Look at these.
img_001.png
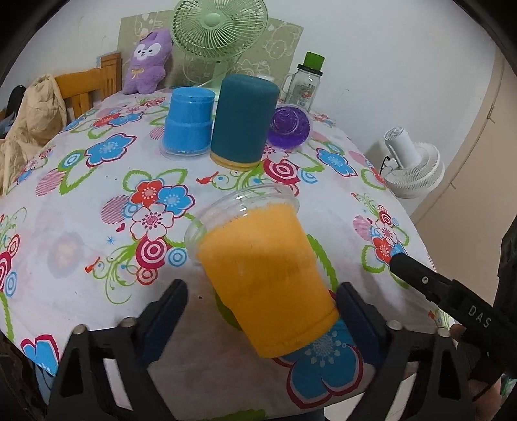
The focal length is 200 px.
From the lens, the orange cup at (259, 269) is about 3.6 inches away.
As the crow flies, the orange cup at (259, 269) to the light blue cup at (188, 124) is 7.7 inches.
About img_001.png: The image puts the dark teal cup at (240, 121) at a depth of 7.5 inches.
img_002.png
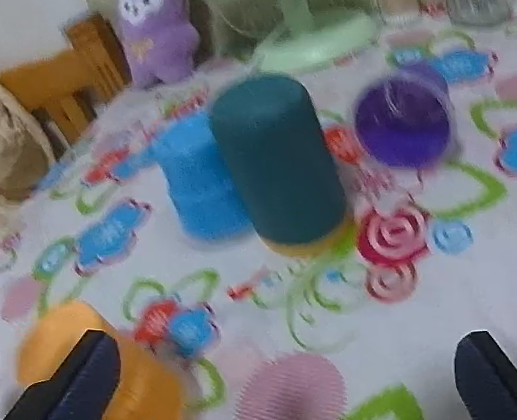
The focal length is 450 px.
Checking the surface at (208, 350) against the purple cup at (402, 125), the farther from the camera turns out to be the purple cup at (402, 125).
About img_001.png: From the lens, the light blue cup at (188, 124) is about 7.9 inches away.
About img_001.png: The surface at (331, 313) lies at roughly 3.7 inches from the camera.
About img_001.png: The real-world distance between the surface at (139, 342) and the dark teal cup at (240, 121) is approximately 8.1 inches.
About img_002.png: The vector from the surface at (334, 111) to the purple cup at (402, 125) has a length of 3.6 inches.
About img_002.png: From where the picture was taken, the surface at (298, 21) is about 22.0 inches away.
